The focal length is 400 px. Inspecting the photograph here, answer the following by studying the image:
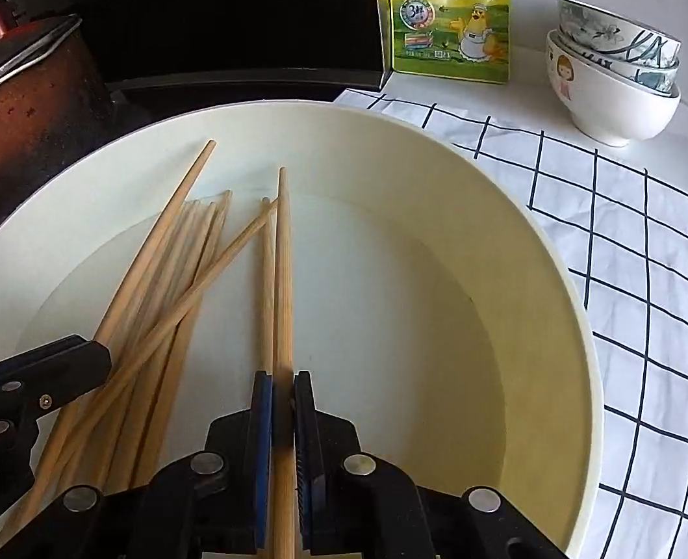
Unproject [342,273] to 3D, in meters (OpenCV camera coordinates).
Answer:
(-0.001, -0.003, 0.194)

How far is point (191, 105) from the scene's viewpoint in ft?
1.284

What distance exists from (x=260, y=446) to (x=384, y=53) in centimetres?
39.0

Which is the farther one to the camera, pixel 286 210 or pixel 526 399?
pixel 286 210

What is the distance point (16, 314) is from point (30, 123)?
0.391 feet

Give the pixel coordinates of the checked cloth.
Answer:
(666, 254)

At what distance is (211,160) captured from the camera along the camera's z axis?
0.720 feet

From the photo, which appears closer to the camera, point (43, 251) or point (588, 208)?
point (43, 251)

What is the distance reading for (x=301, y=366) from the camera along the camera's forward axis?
167mm

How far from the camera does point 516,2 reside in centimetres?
31.1

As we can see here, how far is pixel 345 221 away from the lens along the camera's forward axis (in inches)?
8.38

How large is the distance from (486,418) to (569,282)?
0.065m

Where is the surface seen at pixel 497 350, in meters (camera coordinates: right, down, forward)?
(0.067, 0.029, 0.162)

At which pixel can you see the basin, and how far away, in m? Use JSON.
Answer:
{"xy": [537, 275], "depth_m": 0.128}

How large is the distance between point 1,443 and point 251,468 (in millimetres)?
65

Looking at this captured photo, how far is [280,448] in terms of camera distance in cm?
10.9

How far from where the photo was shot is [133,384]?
160 mm

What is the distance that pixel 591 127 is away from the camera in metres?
0.292
